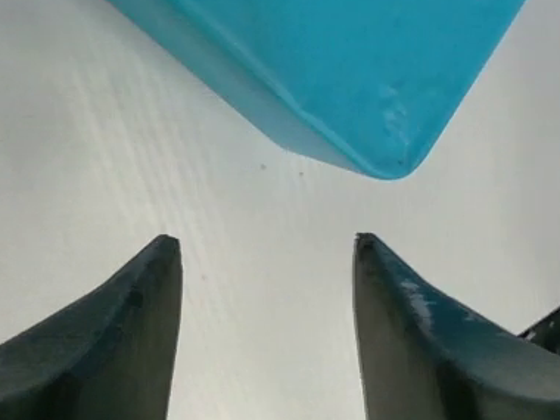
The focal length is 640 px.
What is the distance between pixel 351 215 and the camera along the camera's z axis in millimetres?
310

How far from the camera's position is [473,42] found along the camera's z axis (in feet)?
0.771

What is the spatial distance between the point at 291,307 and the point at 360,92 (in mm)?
127

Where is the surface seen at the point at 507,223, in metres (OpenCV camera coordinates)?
(0.132, 0.007, 0.372)

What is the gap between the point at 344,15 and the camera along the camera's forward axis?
0.205 metres

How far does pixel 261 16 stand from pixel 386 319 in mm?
117

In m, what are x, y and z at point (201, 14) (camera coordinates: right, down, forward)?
(-0.023, -0.057, 0.182)

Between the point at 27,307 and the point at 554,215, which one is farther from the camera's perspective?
the point at 554,215

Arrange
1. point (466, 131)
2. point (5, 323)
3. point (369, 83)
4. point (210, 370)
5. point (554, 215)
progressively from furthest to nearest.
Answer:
point (554, 215)
point (466, 131)
point (210, 370)
point (5, 323)
point (369, 83)

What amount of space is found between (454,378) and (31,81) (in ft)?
0.638

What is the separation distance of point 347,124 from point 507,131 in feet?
0.566

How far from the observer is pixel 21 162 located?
0.227m

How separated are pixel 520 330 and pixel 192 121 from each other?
0.262m

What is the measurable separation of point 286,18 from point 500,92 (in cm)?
18.8

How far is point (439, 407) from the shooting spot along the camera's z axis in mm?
75

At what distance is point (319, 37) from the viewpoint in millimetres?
202

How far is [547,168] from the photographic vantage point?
0.379 metres

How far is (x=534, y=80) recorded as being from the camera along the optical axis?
354 millimetres

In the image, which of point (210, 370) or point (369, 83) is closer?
point (369, 83)

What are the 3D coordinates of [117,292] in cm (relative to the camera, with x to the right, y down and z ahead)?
(-2.7, 1.4, 10.7)

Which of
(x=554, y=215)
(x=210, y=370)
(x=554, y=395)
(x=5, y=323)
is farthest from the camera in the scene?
(x=554, y=215)

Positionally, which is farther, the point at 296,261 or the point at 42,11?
the point at 296,261

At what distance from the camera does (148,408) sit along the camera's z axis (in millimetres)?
110
